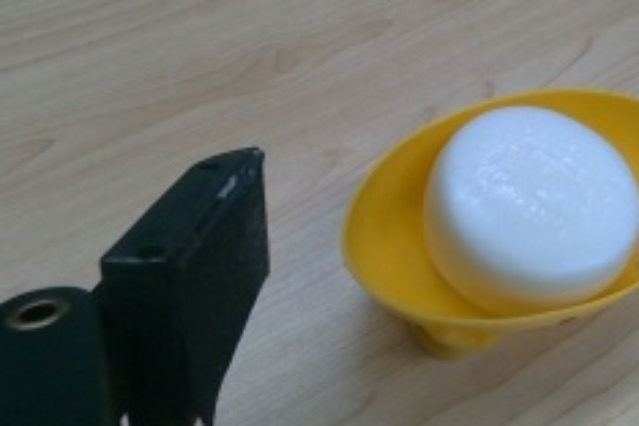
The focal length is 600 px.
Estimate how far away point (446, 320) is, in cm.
15.9
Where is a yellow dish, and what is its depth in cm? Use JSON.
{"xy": [383, 252], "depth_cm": 18.3}
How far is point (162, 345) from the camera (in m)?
0.07
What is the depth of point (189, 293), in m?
0.07
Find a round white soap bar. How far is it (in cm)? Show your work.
Location: (533, 195)
Edge pixels: (532, 107), (532, 309)
Apparent span = 309 − 107 = 202 px
Physical span ≈ 6.4 cm
Distance from the camera = focal length × physical span ÷ apparent span = 600 × 6.4 ÷ 202 = 19.0 cm
